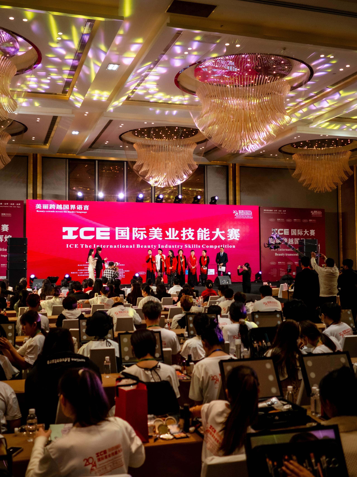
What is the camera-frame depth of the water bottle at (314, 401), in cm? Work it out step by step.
Opposite edges: (314, 384), (315, 414)
Real span across the line of sight ~ 19.7 cm
Span in the image = sqrt((315 - 314)**2 + (414 - 384)**2) = 30 px
Focal length ~ 470 px
Depth = focal length * real span / span in the image = 470 * 19.7 / 30 = 308.6 cm
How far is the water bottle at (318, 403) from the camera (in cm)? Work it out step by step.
Opposite edges: (317, 388), (318, 415)
Real span across the line of sight ~ 17.5 cm
Span in the image = sqrt((318 - 317)**2 + (415 - 388)**2) = 27 px
Depth = focal length * real span / span in the image = 470 * 17.5 / 27 = 304.6 cm
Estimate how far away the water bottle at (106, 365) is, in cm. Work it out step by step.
Opposite edges: (107, 356), (107, 377)
Real span across the line of sight ~ 18.6 cm
Span in the image = 377 - 356 = 21 px
Depth = focal length * real span / span in the image = 470 * 18.6 / 21 = 416.3 cm
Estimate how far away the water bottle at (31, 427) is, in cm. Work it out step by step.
Opposite edges: (33, 408), (29, 441)
Real span across the line of sight ~ 18.8 cm
Span in the image = sqrt((33 - 29)**2 + (441 - 408)**2) = 33 px
Depth = focal length * real span / span in the image = 470 * 18.8 / 33 = 267.8 cm
